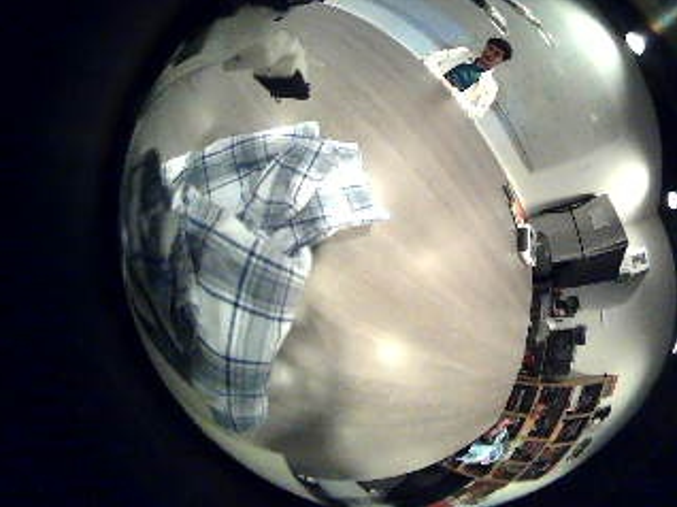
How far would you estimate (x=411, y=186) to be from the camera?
0.210 m

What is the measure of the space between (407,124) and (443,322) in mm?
364

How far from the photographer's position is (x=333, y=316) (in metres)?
0.165

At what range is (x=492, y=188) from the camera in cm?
31.3

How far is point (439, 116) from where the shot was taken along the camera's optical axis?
0.269m

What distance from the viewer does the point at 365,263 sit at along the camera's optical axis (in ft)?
0.589

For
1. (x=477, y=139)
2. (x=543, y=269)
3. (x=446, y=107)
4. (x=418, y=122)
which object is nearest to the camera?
(x=418, y=122)

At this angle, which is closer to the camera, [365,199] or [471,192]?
[365,199]

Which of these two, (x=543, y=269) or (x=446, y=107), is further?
(x=543, y=269)

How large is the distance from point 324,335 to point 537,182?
7.301 ft

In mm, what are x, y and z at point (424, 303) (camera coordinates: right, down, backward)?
(110, 73, -195)

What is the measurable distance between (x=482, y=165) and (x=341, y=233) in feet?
1.694

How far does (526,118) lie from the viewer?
357mm

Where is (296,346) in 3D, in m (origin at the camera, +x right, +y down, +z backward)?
(-0.046, 0.088, -0.153)

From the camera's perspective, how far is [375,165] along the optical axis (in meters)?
0.196

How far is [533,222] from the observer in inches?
35.85

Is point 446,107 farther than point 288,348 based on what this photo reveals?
Yes

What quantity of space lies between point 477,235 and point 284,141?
37.7 cm

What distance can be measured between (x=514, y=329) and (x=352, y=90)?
75.3 cm

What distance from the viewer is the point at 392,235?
19.2 cm

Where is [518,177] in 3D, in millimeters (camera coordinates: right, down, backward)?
(1843, -767, -818)

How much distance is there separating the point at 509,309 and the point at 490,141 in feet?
5.529

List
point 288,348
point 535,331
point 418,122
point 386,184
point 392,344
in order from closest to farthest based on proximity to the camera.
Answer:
1. point 288,348
2. point 392,344
3. point 386,184
4. point 418,122
5. point 535,331
